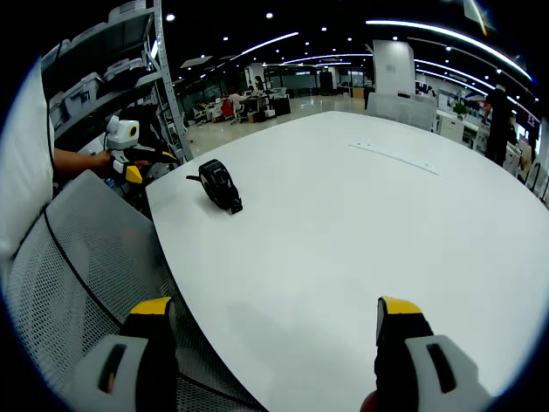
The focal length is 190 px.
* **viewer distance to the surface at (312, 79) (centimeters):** 541.0
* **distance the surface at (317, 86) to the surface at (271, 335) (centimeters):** 713.4
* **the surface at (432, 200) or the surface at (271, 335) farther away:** surface at (432, 200)
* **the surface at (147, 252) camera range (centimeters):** 26.7
